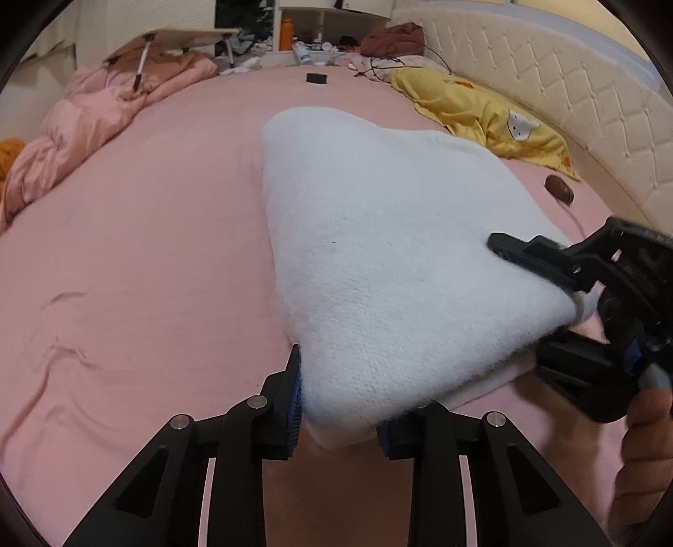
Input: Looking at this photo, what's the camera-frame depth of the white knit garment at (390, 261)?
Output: 4.0 in.
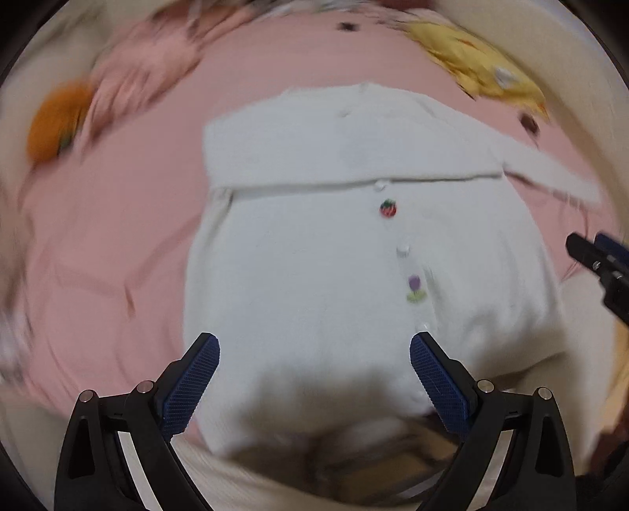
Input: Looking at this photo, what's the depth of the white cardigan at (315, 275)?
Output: 9.4 in.
